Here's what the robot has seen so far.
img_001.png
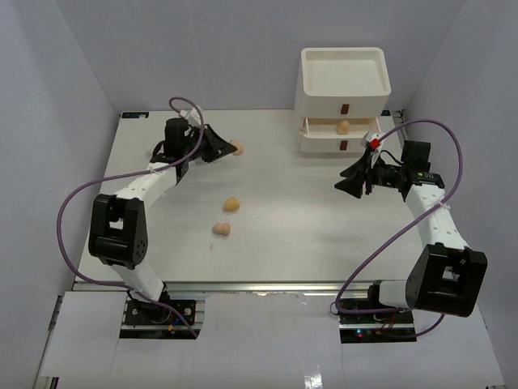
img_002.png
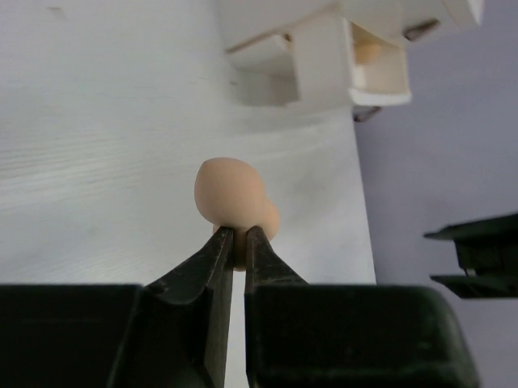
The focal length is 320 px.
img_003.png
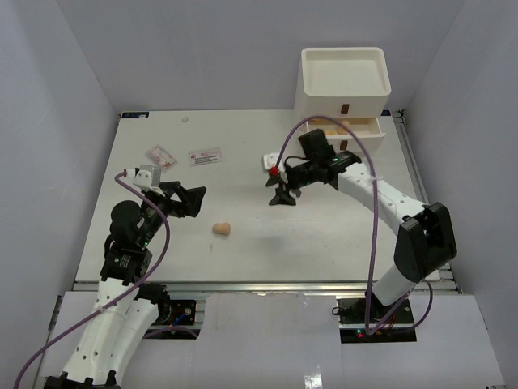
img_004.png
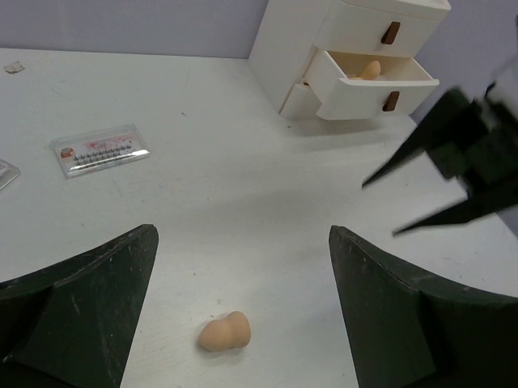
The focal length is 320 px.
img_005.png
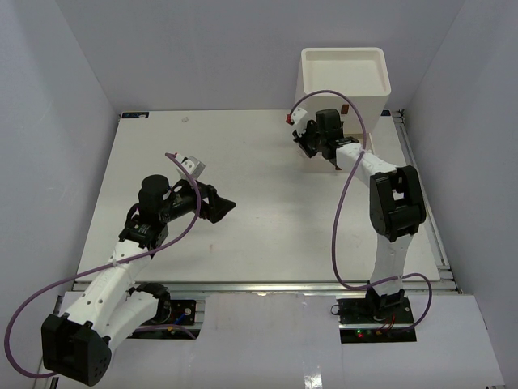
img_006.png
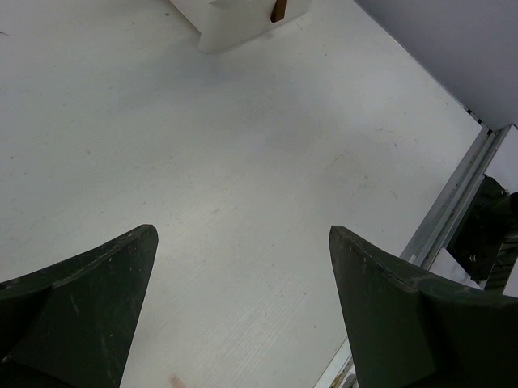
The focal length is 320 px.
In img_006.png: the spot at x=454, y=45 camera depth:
633 millimetres
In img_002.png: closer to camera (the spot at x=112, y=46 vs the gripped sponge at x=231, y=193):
The gripped sponge at x=231, y=193
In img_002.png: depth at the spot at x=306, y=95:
345 millimetres
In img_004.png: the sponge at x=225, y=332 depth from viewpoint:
339 millimetres
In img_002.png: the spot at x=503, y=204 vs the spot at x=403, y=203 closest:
The spot at x=503, y=204
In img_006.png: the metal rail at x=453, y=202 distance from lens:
509 millimetres
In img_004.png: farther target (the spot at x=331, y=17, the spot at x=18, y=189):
The spot at x=331, y=17
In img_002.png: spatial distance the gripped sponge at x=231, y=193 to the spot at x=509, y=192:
724 millimetres
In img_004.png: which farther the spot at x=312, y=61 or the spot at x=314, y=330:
The spot at x=312, y=61
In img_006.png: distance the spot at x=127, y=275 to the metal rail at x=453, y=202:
539 millimetres
